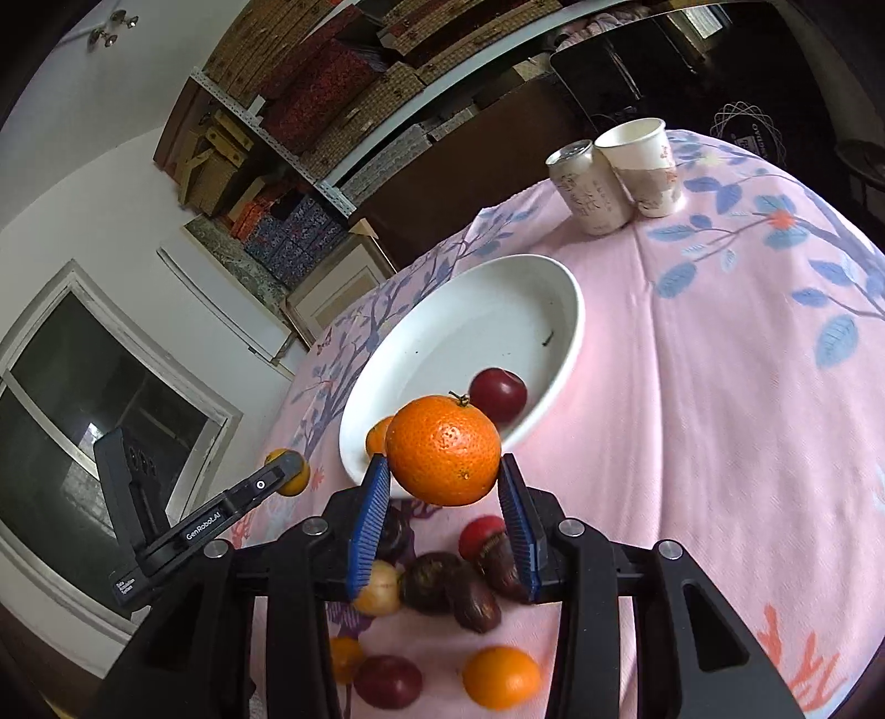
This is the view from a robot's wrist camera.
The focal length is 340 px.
Question: How much is the width of the stemmed orange near (x=442, y=451)?
Answer: 0.040 m

